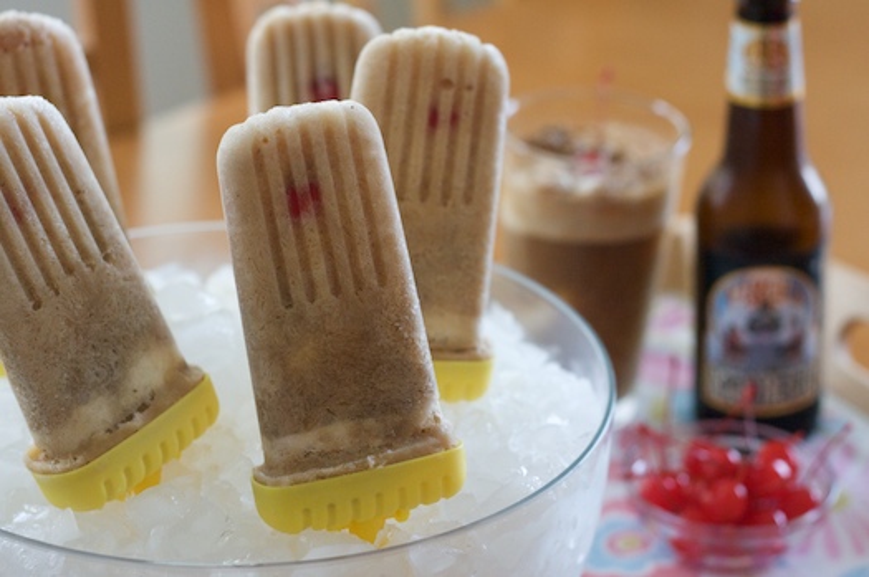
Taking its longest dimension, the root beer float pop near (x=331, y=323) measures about 124 mm.
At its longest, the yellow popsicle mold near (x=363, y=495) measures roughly 60 mm.
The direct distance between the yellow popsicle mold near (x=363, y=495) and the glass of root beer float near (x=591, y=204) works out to 320 mm.
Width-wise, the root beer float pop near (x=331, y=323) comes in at 50 mm.
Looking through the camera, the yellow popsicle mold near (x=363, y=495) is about 584 mm away.
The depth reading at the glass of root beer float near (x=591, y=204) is 876 mm.
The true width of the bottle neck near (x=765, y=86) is 31 mm.
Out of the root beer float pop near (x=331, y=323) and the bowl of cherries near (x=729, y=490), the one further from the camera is the bowl of cherries.
